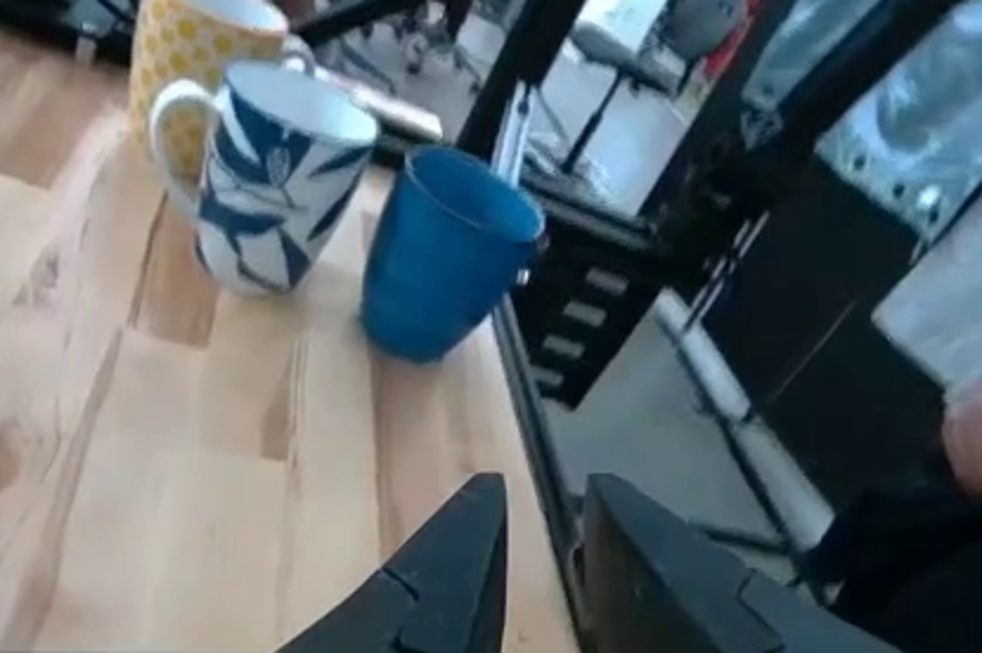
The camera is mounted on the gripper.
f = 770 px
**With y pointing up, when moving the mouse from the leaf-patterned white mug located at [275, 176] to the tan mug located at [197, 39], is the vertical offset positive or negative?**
positive

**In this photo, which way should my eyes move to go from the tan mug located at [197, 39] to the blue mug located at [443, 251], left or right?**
right

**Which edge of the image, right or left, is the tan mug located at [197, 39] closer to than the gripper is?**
left

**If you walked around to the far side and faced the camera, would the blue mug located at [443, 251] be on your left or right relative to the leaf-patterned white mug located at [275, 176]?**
left

